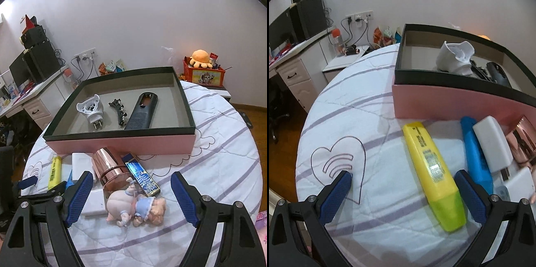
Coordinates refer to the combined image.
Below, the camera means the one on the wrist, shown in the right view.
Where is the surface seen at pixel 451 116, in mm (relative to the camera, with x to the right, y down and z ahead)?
(53, -19, 130)

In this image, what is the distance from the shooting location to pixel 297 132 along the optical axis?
0.989m

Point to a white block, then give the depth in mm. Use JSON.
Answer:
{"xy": [492, 142], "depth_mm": 90}

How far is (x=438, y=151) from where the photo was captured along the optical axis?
4.19 inches

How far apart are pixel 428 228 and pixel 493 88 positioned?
13.7cm

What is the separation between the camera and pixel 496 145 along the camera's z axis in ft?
0.288

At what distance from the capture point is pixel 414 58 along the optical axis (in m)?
0.207

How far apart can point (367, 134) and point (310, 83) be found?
89.7 cm

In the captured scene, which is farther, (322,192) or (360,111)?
(360,111)

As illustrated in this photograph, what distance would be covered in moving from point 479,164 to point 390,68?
18.7 centimetres

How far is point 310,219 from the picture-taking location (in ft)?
0.144

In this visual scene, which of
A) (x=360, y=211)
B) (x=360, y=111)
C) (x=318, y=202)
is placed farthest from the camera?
(x=360, y=111)

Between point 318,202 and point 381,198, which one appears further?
point 381,198

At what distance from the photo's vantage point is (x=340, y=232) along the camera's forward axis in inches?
2.95

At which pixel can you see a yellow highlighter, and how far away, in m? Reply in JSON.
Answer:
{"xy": [434, 174], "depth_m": 0.093}

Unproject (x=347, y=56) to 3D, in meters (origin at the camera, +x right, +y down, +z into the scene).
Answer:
(-0.448, -0.628, 0.818)

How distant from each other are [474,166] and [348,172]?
112 mm

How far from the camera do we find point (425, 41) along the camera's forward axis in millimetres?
240

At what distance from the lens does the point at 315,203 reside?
58 millimetres
